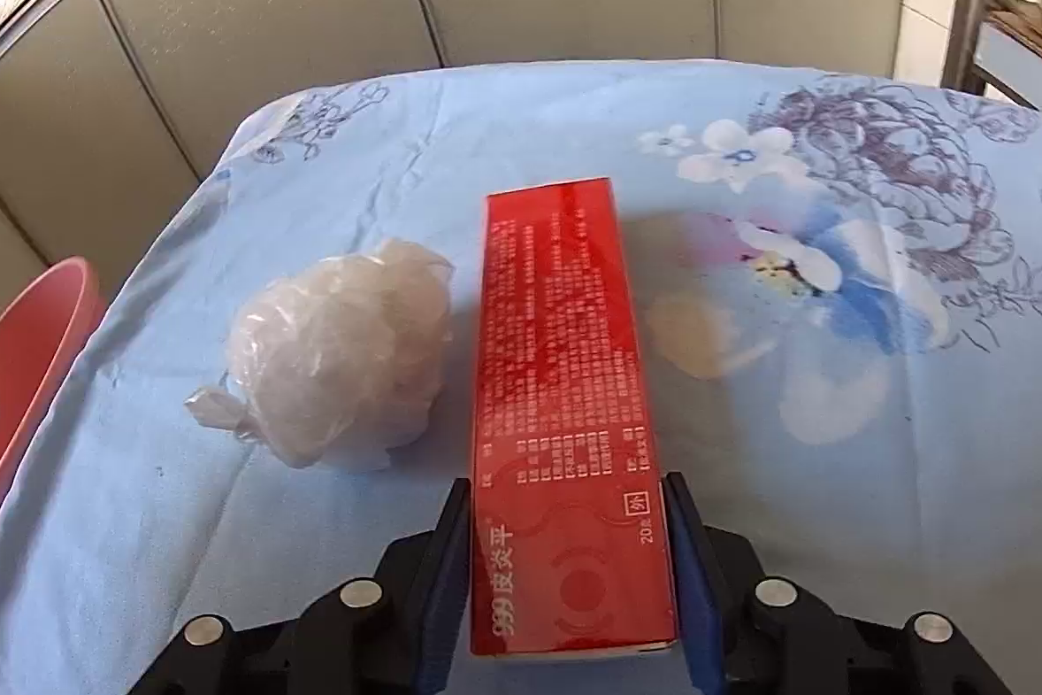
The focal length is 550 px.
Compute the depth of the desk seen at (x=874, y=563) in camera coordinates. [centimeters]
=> about 10.8 cm
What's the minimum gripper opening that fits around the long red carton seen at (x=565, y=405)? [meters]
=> about 0.040 m
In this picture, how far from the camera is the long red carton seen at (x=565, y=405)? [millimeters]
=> about 121 mm
